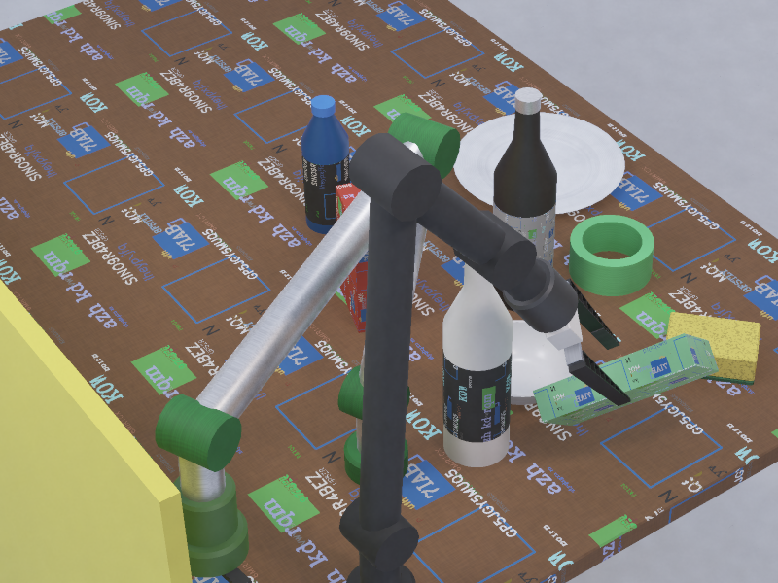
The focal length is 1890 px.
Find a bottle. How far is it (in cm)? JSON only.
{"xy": [477, 374], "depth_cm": 206.2}
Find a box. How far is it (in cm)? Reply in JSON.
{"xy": [630, 378], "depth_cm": 202.8}
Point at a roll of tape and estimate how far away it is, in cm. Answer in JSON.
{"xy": [611, 270], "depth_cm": 235.1}
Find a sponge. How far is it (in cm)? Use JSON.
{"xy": [724, 342], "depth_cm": 224.8}
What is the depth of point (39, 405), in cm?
179.0
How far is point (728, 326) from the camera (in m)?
2.269
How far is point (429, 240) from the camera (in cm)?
247.1
